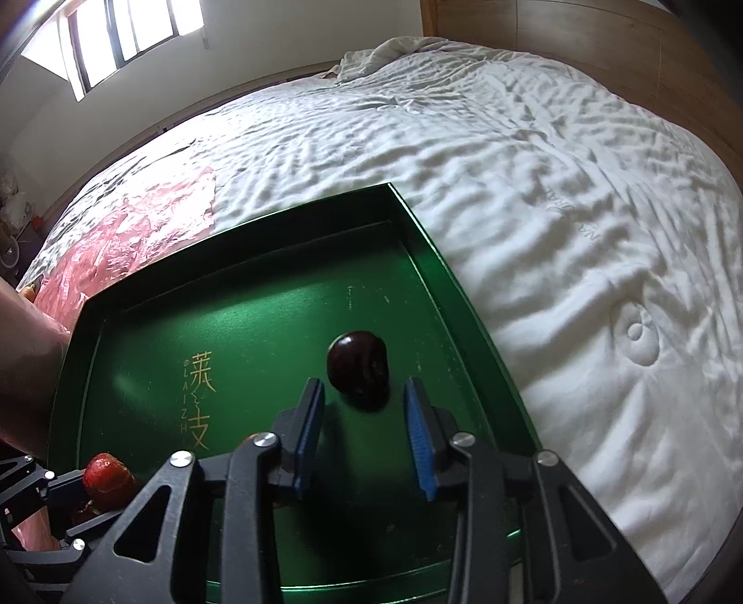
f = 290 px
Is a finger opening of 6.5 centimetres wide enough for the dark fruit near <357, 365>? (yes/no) Yes
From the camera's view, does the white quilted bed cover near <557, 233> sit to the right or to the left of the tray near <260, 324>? Right
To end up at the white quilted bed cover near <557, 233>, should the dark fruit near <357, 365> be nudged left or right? Right
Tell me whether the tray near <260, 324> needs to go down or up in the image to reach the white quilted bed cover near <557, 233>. Up
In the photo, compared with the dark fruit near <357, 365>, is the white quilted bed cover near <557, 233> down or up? Up
